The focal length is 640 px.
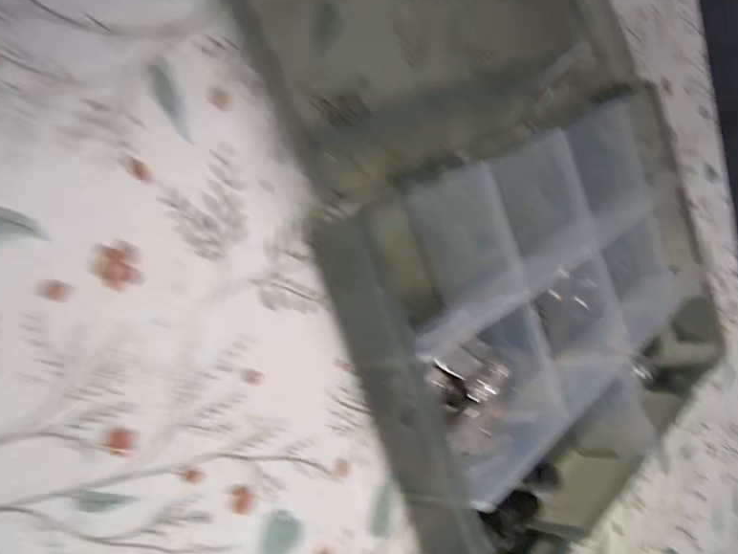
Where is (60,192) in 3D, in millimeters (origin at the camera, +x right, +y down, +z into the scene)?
(-111, -28, 238)

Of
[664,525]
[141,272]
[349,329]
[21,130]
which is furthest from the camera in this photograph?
[664,525]

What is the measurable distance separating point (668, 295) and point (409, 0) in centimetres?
23.4

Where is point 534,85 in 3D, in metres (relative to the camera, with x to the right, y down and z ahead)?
(0.113, -0.120, 0.438)

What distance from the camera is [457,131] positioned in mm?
382

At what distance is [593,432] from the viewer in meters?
0.400

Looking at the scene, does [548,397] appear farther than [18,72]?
Yes

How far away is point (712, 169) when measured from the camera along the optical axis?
61.4 centimetres

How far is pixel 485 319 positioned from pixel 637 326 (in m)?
0.138

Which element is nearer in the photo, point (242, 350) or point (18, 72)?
point (18, 72)

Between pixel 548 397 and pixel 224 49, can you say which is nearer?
pixel 224 49

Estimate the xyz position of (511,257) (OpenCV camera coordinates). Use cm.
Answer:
(6.9, -0.8, 30.8)

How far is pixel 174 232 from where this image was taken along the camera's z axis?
0.263m

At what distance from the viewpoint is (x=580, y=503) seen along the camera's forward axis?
0.355m

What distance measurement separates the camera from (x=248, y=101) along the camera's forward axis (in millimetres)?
293

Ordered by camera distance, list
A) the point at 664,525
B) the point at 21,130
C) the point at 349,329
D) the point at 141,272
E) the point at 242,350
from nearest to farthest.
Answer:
the point at 21,130 < the point at 141,272 < the point at 242,350 < the point at 349,329 < the point at 664,525

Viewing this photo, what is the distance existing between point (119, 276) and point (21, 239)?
34 millimetres

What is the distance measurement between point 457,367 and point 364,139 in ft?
0.390

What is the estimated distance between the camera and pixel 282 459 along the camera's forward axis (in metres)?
0.279

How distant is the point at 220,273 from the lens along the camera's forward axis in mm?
273

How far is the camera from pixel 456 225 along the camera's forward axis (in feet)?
1.073

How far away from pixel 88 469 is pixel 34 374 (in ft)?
0.120

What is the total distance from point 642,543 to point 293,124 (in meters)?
0.368
